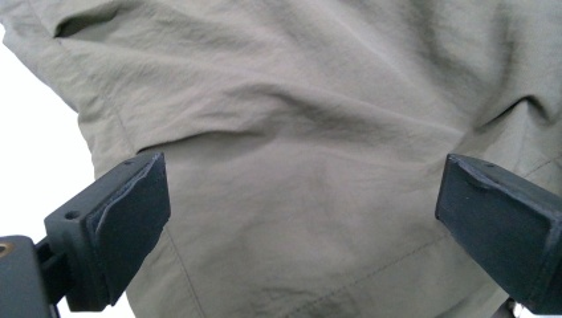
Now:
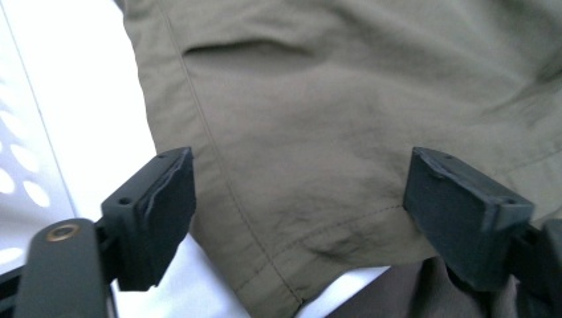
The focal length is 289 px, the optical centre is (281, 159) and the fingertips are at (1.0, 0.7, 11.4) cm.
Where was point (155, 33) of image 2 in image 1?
[108, 133]
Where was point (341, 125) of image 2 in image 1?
[294, 202]
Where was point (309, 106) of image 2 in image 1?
[262, 187]
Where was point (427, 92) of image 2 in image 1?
[376, 156]
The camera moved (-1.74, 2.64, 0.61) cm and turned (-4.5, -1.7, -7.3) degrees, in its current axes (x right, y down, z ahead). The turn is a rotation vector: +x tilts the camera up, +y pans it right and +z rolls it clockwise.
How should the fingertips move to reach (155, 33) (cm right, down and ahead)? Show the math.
Match in image 1: (108, 133)
Lens distortion: small
Corrected for the turn = (108, 133) rotated by (4.5, 1.7, 7.3) degrees = (123, 89)
Disparity in y = 89 - 33 = 56 px
Pixels from centre = 89 - 159 = -70 px
Depth = (focal length * move down - pixels from centre * move ahead) / disparity = (289 * 2.64 - (-70) * 0.61) / 56 = (762.96 - (-42.7)) / 56 = 805.66 / 56 = 14.4 cm
Right of the camera = (x - centre x) * depth / focal length = (155 - 281) * 14.4 / 289 = -6.3 cm
Down from the camera = (y - centre y) * depth / focal length = (33 - 159) * 14.4 / 289 = -6.3 cm
Offset = (right, down, depth) - fingertips = (-6.3, -6.3, 14.4) - (1.0, 0.7, 11.4) = (-7.3, -7.0, 3.0) cm
Between the fingers? no
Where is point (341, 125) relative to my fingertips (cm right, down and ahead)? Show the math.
Match in image 1: (294, 202)
Lens distortion: small
Corrected for the turn = (294, 202) rotated by (4.5, 1.7, 7.3) degrees = (298, 181)
Disparity in y = 181 - 125 = 56 px
Pixels from centre = 181 - 159 = 22 px
Depth = (focal length * move down - pixels from centre * move ahead) / disparity = (289 * 2.64 - 22 * 0.61) / 56 = (762.96 - 13.42) / 56 = 749.54 / 56 = 13.4 cm
Right of the camera = (x - centre x) * depth / focal length = (341 - 281) * 13.4 / 289 = 2.8 cm
Down from the camera = (y - centre y) * depth / focal length = (125 - 159) * 13.4 / 289 = -1.6 cm
Offset = (right, down, depth) - fingertips = (2.8, -1.6, 13.4) - (1.0, 0.7, 11.4) = (1.8, -2.3, 2.0) cm
Between the fingers? no
